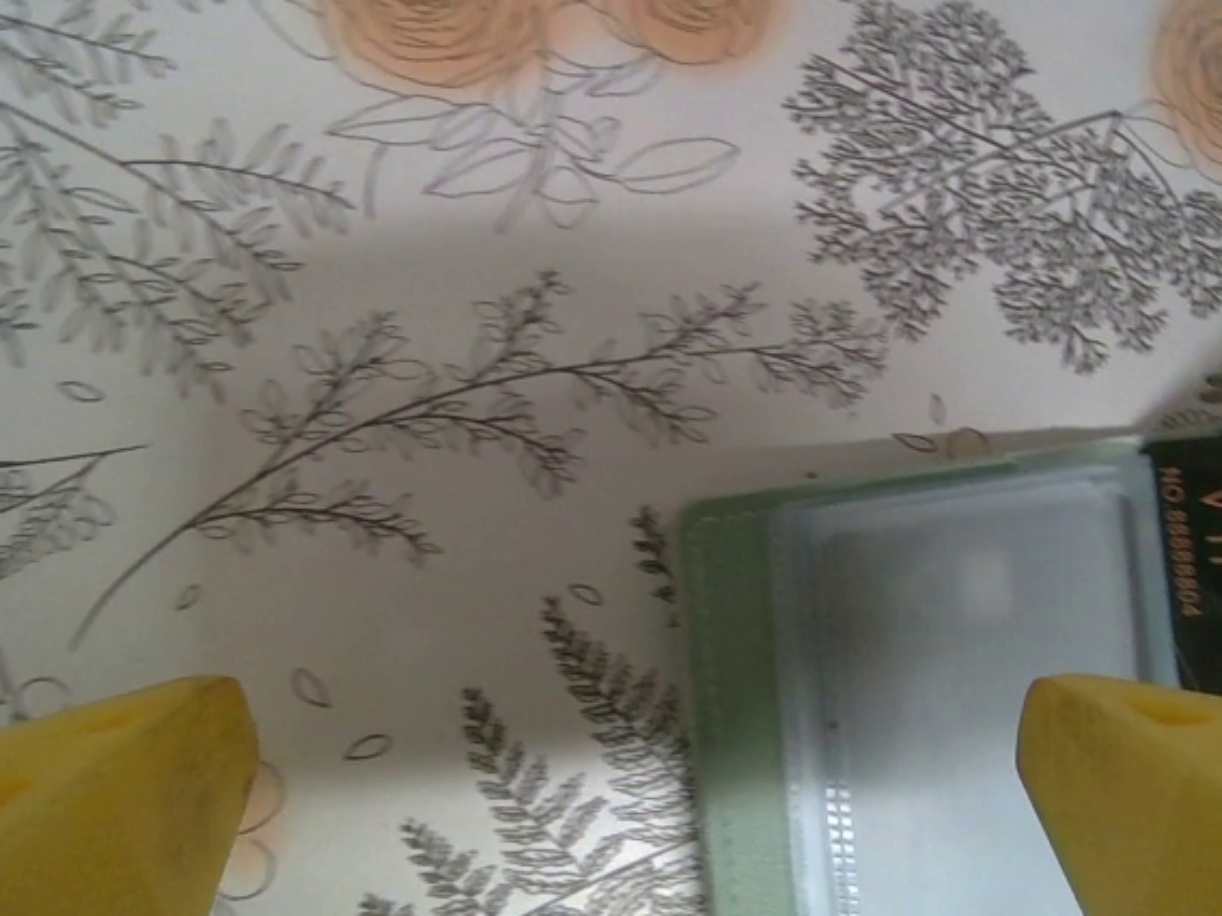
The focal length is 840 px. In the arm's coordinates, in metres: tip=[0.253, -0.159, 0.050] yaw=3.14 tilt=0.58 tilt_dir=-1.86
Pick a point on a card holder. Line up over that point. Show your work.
Card holder: at (733, 748)
Spot straight below the gripper: (623, 647)
Offset right in the image ≈ 0.016 m
Offset up in the image ≈ -0.015 m
Image right, in the arm's axes = (cos(yaw), sin(yaw)) = (cos(3.14), sin(3.14)) = (-1.000, 0.002)
Image up, in the arm's axes = (-sin(yaw), cos(yaw)) = (-0.002, -1.000)
Move = offset right × image right + offset up × image up = 0.016 × (-1.000, 0.002) + (-0.015) × (-0.002, -1.000) = (-0.016, 0.015) m
Goal = tip + move = (0.253, -0.159) + (-0.016, 0.015) = (0.237, -0.144) m
Length of the move = √((-0.016)² + 0.015²) = 0.022 m
Lined up already (within 0.02 m)? 0.022 ≥ 0.02, so no
